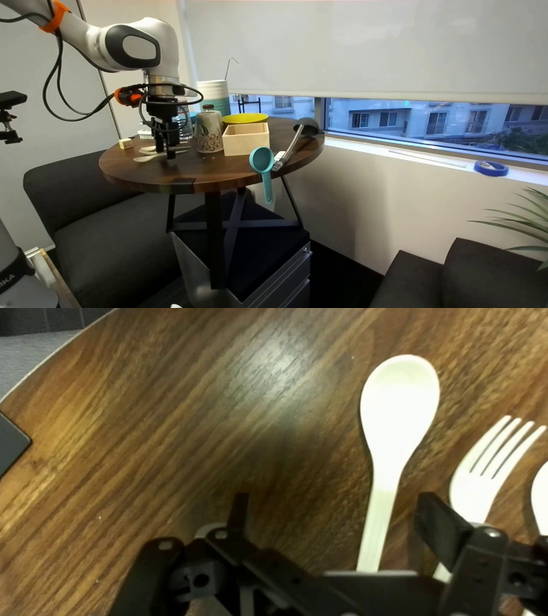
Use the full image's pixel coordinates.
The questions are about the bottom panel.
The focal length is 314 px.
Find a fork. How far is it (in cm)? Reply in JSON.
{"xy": [471, 492], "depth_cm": 16.6}
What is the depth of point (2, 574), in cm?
17.9
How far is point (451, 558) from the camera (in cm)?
13.1
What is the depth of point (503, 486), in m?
0.169
